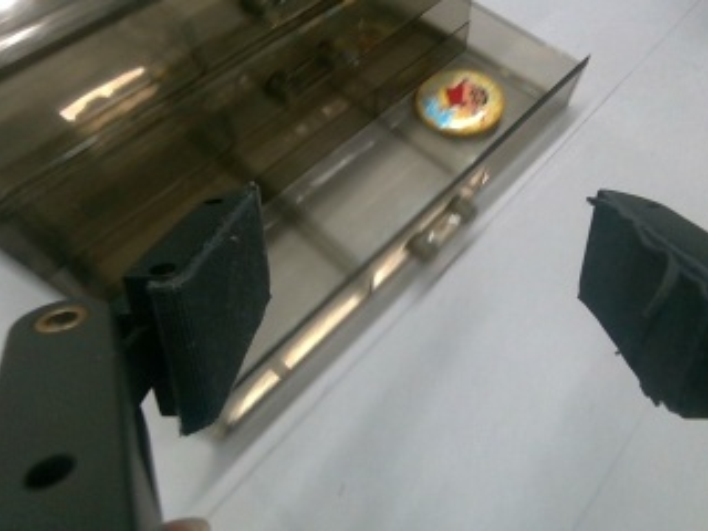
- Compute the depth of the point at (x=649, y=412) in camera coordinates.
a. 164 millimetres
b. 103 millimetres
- a
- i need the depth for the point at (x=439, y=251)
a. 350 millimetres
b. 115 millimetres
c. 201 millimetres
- c
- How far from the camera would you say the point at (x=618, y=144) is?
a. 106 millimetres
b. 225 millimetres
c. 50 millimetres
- b
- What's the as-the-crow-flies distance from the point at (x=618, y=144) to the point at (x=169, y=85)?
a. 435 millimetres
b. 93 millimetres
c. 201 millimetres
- c
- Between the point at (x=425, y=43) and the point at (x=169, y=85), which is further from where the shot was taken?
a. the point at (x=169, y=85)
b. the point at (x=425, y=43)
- b
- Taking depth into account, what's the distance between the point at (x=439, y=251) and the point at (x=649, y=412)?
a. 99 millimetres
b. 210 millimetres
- a
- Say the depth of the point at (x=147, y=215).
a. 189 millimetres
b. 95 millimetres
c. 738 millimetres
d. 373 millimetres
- a
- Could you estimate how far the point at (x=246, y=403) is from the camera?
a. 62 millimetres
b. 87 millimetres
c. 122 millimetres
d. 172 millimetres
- d
